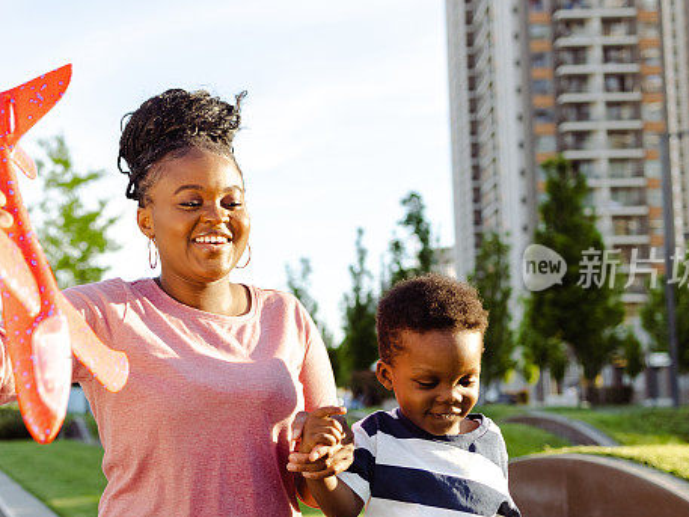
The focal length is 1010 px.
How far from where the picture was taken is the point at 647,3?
71294 millimetres

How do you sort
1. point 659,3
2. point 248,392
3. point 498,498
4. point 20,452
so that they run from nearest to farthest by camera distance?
1. point 248,392
2. point 498,498
3. point 20,452
4. point 659,3

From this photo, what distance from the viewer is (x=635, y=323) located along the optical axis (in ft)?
225

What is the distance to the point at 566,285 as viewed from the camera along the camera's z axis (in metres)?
26.8

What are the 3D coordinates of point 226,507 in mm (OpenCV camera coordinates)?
(-228, 484, 1948)

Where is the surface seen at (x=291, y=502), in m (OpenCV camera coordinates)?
(-0.11, 0.51, 2.11)

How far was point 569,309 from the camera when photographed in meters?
26.5

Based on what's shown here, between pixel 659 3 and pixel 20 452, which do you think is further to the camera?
pixel 659 3

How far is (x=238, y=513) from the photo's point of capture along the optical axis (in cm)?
196

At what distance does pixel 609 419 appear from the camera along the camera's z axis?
16953 mm

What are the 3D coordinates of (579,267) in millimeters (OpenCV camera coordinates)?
(6097, 241, 27019)

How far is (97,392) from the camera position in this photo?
6.58ft

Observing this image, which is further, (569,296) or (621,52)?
(621,52)

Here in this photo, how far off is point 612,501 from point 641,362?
147 ft

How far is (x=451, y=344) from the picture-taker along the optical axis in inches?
90.9

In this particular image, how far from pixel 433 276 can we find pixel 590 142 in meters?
70.2

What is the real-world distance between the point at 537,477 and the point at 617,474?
112cm

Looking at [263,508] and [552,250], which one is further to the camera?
[552,250]

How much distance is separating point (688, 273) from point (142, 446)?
104 feet

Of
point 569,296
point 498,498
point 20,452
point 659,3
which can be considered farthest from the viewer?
point 659,3

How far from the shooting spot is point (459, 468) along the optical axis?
2.31 meters

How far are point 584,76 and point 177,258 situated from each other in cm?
7179

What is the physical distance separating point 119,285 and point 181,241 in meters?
0.17
